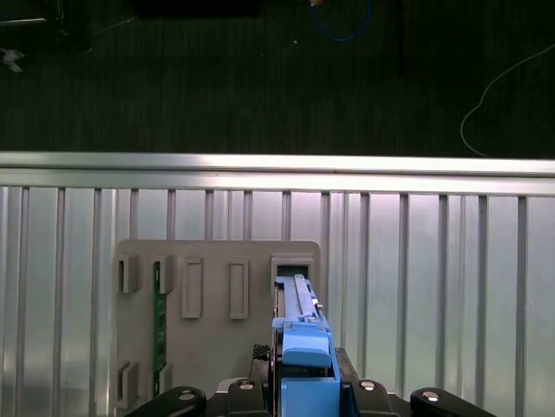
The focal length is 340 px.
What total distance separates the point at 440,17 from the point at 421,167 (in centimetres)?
112.0

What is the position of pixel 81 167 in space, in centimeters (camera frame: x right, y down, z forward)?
(-20.6, -4.8, 35.7)

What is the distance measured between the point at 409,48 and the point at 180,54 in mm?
796

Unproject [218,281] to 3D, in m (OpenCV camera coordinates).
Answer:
(-0.059, 0.068, 0.341)

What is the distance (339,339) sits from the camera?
35.0 centimetres

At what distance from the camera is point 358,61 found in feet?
3.867

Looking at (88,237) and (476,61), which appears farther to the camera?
(476,61)

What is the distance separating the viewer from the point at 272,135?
118.3cm

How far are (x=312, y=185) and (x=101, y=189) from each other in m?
0.220

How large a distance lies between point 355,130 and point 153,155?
3.079ft

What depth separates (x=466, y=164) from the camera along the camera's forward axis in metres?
0.345

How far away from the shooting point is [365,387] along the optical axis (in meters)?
0.106

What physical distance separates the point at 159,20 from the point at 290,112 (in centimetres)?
56.8

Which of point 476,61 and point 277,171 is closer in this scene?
point 277,171

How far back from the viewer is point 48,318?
0.358 metres

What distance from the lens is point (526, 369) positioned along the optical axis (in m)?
0.345

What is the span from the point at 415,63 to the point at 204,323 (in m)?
1.176

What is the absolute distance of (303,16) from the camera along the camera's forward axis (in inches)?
46.67

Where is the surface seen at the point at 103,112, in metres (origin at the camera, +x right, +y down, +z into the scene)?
(-0.615, -0.353, 1.201)

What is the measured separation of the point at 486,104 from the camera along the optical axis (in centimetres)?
116.8

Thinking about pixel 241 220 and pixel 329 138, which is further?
pixel 329 138
